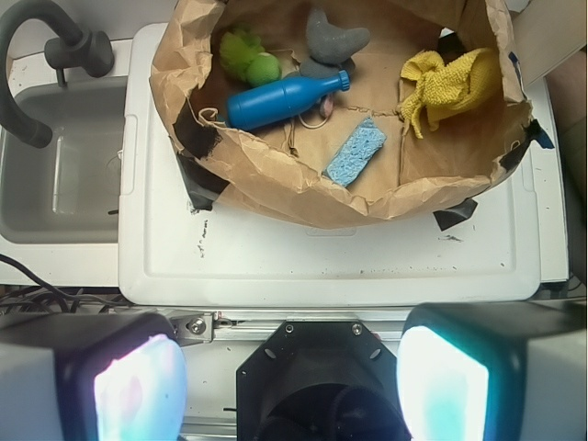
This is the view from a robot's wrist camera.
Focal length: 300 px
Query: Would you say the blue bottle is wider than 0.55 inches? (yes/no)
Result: yes
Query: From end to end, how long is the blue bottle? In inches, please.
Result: The physical length of the blue bottle comes to roughly 4.3 inches.
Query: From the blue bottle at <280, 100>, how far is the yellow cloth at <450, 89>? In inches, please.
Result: The real-world distance between the blue bottle at <280, 100> and the yellow cloth at <450, 89> is approximately 5.4 inches.
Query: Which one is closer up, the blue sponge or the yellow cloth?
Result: In this photo, of the blue sponge and the yellow cloth, the one closer to the camera is the yellow cloth.
